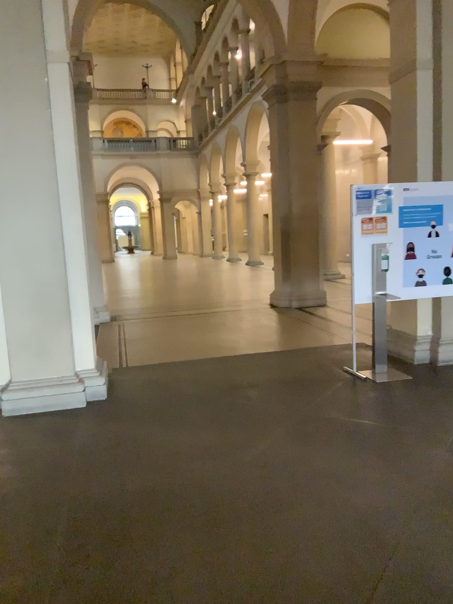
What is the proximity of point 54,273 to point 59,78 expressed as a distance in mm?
1713

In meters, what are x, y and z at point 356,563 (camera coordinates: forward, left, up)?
(2.28, -0.59, -1.22)

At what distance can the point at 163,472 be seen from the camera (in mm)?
3229

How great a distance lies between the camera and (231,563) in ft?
7.62

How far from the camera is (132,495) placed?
2951mm

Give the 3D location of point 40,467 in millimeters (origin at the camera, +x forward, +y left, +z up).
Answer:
(3381, 1247, -1156)

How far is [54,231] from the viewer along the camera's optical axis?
14.8 feet

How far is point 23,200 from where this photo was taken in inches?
174

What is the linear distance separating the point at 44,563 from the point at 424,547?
1.79 meters

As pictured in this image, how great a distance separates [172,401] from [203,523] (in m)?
2.00

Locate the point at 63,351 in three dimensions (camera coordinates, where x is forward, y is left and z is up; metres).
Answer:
(4.66, 1.50, -0.52)

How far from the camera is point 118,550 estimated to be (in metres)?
2.46

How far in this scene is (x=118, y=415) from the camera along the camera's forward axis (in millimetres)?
4297

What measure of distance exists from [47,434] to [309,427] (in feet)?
6.70

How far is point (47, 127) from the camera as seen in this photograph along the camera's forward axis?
4414mm

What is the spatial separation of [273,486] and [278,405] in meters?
1.37

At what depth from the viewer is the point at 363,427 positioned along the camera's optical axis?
3.78m

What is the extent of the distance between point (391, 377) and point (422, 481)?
1.99m
